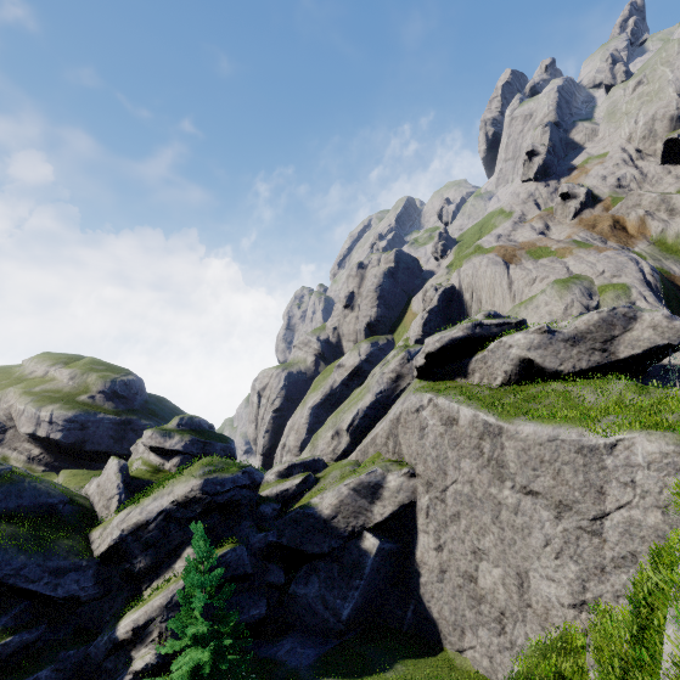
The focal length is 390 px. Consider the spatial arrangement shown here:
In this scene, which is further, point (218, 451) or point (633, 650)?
point (218, 451)

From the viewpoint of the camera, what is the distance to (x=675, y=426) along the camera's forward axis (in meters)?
16.6

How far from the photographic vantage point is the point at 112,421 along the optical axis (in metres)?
51.3

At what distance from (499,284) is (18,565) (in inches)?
2209

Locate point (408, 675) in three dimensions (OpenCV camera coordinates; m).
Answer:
(4.35, 21.36, 24.21)

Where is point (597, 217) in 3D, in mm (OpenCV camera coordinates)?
(40378, -19084, 60925)

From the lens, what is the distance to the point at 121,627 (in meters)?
24.5

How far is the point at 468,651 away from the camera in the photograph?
980 inches

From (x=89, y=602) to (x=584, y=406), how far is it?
36.4 metres

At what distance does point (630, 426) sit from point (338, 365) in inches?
1953

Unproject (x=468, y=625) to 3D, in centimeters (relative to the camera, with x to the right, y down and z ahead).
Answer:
(850, 1883, 2509)

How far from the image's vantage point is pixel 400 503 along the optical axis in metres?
30.6

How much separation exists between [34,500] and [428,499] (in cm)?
2900

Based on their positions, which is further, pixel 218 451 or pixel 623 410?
pixel 218 451

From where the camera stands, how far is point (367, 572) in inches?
1155

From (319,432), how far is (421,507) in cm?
1727

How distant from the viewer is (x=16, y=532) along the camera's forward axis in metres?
26.0

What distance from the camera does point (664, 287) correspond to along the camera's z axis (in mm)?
42569

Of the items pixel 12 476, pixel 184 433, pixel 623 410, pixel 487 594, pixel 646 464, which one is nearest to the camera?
pixel 646 464

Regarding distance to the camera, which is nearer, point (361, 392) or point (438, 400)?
point (438, 400)

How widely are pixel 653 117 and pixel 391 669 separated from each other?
3640 inches

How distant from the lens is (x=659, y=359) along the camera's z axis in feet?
98.9

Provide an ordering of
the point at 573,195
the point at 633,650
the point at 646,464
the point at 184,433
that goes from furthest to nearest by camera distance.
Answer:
the point at 573,195 > the point at 184,433 > the point at 646,464 > the point at 633,650
